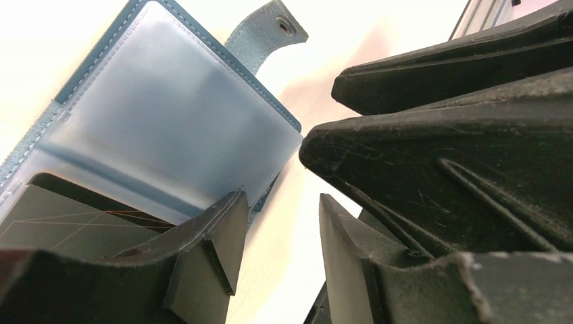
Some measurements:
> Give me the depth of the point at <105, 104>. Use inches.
The z-distance from the camera to the point at <105, 104> is 4.2 inches.
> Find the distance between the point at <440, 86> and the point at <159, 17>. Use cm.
Measured in 3D, the distance from the point at <440, 86> to the point at <159, 17> is 10.7 centimeters.
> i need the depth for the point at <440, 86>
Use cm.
The estimated depth of the point at <440, 86> from the camera is 11.2 centimeters.
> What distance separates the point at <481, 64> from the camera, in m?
In camera coordinates, the point at <481, 64> has a depth of 0.103 meters.
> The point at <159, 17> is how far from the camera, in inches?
In this image, the depth of the point at <159, 17> is roughly 4.1 inches.
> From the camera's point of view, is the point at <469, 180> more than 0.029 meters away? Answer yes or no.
yes
